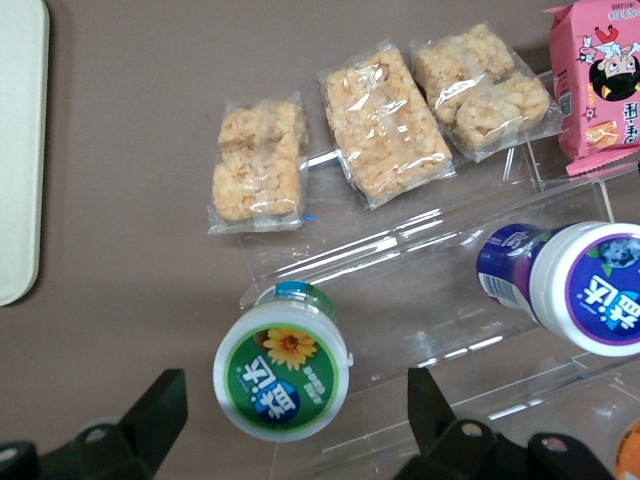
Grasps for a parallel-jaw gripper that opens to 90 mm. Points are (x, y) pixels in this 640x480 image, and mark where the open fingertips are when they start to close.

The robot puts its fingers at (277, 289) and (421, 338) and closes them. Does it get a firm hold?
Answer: No

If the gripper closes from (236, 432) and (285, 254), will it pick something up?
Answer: Yes

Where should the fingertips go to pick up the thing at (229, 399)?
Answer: [[208, 331], [368, 374]]

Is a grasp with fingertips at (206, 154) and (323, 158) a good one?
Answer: Yes

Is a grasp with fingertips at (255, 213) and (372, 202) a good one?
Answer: No

